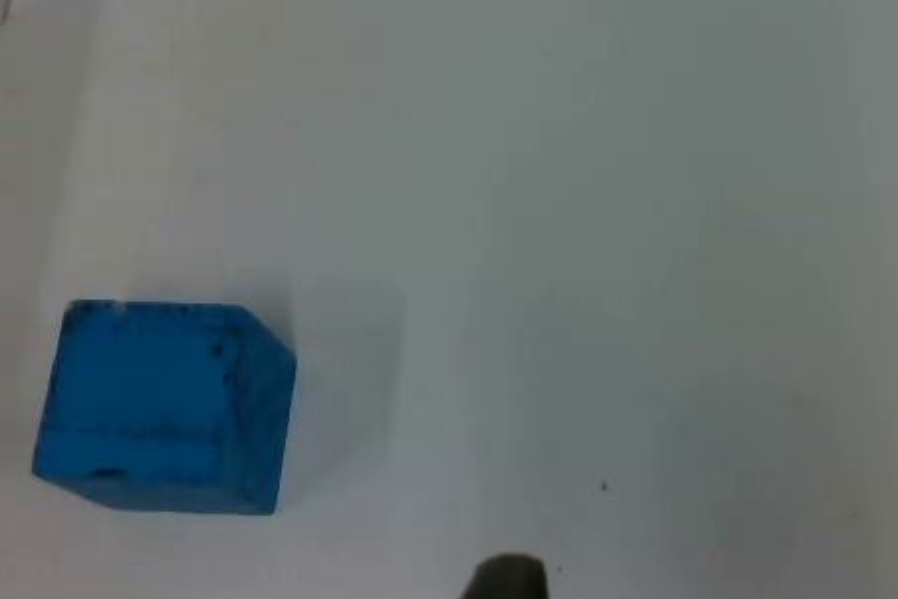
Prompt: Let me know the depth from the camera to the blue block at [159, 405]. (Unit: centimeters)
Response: 32.4 cm.

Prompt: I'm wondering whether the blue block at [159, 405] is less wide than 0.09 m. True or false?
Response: True.

